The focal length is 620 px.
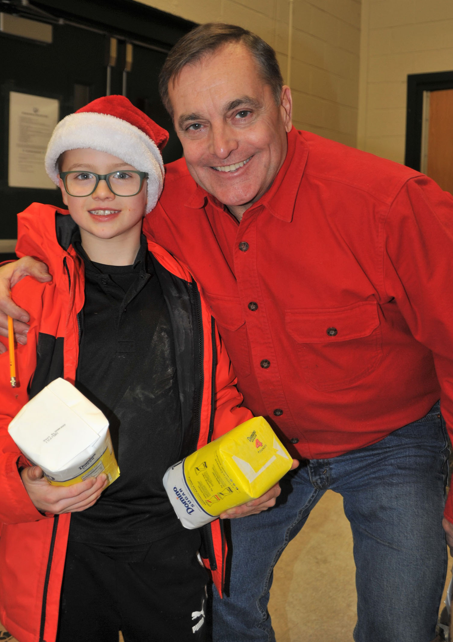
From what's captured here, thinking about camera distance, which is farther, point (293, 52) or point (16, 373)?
point (293, 52)

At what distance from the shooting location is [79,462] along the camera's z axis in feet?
3.15

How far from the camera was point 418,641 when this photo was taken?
51.6 inches

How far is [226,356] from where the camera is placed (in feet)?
4.52

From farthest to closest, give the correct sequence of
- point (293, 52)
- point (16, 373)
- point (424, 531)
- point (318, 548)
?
point (293, 52), point (318, 548), point (424, 531), point (16, 373)

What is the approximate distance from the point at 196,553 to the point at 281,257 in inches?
26.2

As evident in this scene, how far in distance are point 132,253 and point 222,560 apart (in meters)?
0.68

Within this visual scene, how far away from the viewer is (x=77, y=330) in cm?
119

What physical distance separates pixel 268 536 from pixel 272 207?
2.57ft

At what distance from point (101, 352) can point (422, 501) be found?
0.77 meters

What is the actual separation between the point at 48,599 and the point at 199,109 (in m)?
1.05

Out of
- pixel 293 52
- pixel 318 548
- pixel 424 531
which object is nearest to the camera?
pixel 424 531

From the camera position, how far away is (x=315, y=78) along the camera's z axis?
4.09 meters

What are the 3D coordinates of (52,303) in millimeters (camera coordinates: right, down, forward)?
(-339, -35, 1191)

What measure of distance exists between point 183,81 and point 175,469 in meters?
0.85

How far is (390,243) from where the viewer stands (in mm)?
1335

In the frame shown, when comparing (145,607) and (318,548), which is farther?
(318,548)

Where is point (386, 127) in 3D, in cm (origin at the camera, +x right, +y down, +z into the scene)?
(120, -145, 461)

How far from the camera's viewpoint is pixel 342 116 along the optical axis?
14.7 ft

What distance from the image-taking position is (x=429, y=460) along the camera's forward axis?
1.45 meters

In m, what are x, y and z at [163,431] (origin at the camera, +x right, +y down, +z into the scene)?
(-0.13, 0.22, 1.25)

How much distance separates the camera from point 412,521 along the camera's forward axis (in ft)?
4.48

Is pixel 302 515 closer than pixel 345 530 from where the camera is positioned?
Yes
